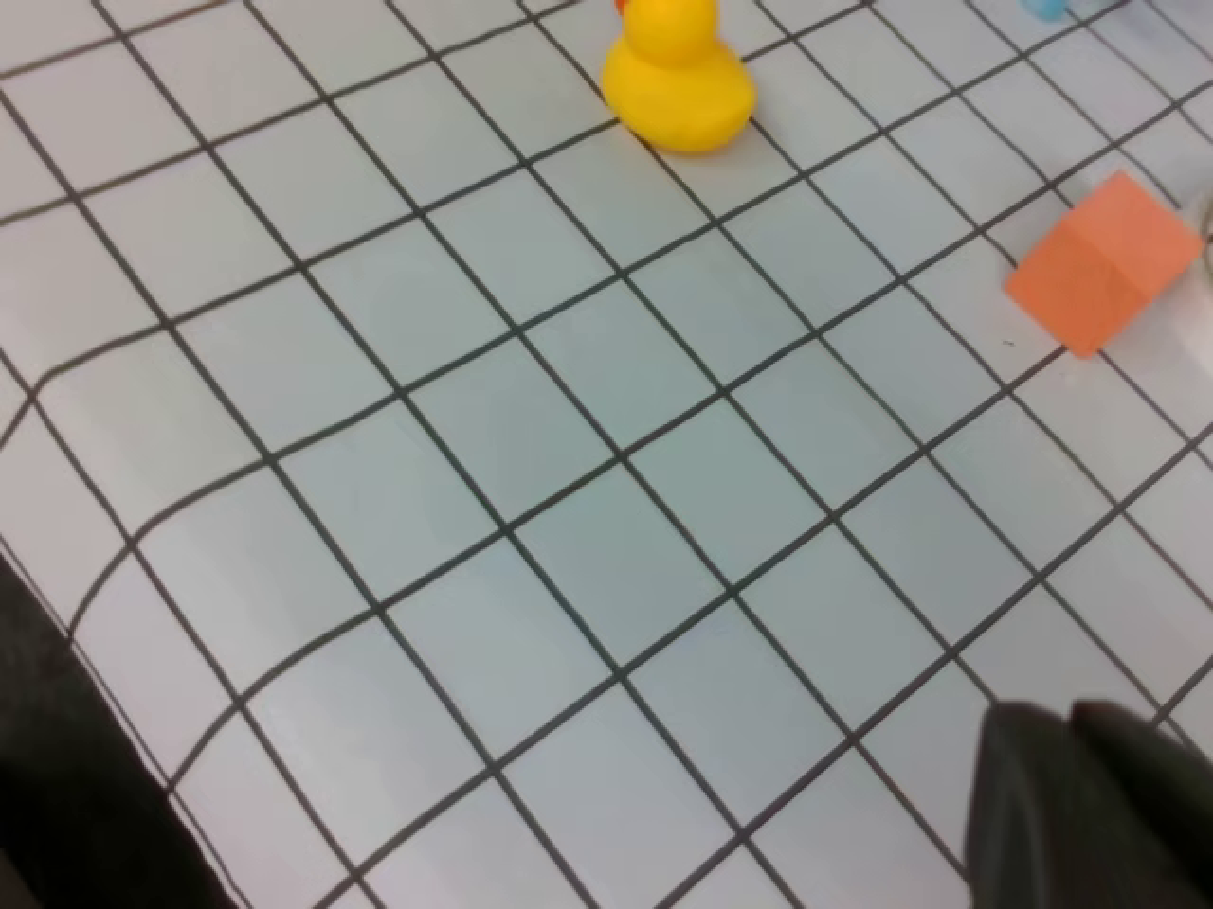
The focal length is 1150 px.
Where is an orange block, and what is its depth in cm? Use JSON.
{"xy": [1104, 266], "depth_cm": 34.8}
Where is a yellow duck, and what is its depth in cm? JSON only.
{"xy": [677, 78], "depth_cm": 35.7}
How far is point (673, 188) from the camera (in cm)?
36.6
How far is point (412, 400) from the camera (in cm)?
31.1
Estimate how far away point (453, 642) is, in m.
0.28
